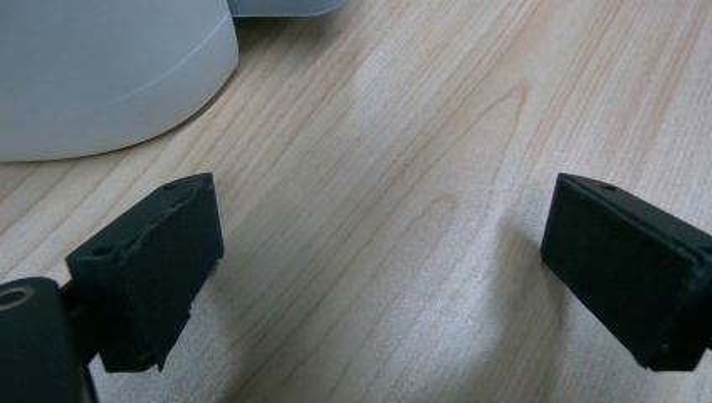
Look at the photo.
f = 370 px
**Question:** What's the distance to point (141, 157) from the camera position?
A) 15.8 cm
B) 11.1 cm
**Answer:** B

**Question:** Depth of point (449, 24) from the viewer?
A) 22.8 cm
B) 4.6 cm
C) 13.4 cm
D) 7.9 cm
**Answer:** C

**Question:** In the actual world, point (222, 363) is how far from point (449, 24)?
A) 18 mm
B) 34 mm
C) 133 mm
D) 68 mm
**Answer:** C

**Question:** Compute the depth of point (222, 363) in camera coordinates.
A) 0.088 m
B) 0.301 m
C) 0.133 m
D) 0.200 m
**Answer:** A

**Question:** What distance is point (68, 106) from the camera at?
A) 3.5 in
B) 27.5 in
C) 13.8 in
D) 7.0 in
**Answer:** A

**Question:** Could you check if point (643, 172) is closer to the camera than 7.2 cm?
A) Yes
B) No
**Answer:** B

